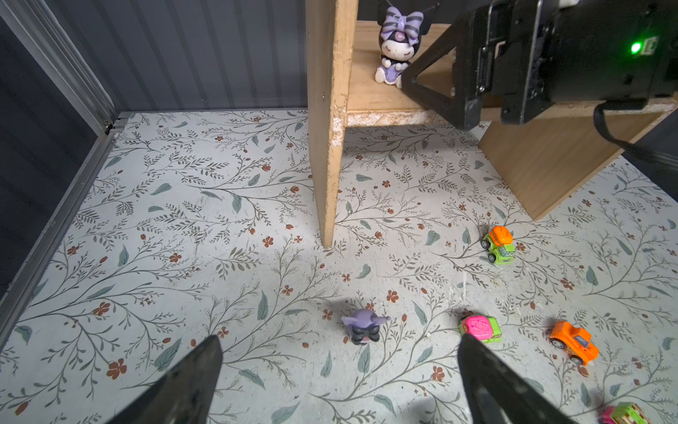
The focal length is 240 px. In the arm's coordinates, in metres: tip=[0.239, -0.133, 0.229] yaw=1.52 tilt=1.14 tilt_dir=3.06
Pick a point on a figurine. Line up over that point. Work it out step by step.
Figurine: pixel (363, 323)
Where the gripper would land: (323, 391)
Offset right in the image ≈ 0.041 m
Offset up in the image ≈ 0.054 m
Image right, in the arm's axes = (cos(yaw), sin(yaw)) = (cos(1.52), sin(1.52)) = (0.051, 0.999)
Image up, in the arm's axes = (-sin(yaw), cos(yaw)) = (-0.999, 0.051)
Move = offset right · image right + offset up · image up = 0.041 · (0.051, 0.999) + 0.054 · (-0.999, 0.051) = (-0.052, 0.044) m
Goal = tip + move = (0.239, -0.133) + (-0.052, 0.044) = (0.187, -0.089) m
Length of the move = √((-0.052)² + 0.044²) = 0.068 m
Already lined up (within 0.02 m)? 0.068 ≥ 0.02, so no
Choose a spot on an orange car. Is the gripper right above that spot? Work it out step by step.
Orange car: pixel (570, 337)
Where the gripper would land: (323, 391)
Offset right in the image ≈ 0.309 m
Offset up in the image ≈ 0.048 m
Image right, in the arm's axes = (cos(yaw), sin(yaw)) = (cos(1.52), sin(1.52)) = (0.051, 0.999)
Image up, in the arm's axes = (-sin(yaw), cos(yaw)) = (-0.999, 0.051)
Move = offset right · image right + offset up · image up = 0.309 · (0.051, 0.999) + 0.048 · (-0.999, 0.051) = (-0.032, 0.311) m
Goal = tip + move = (0.239, -0.133) + (-0.032, 0.311) = (0.207, 0.178) m
Length of the move = √((-0.032)² + 0.311²) = 0.313 m
Lined up (within 0.02 m)? 0.313 ≥ 0.02, so no
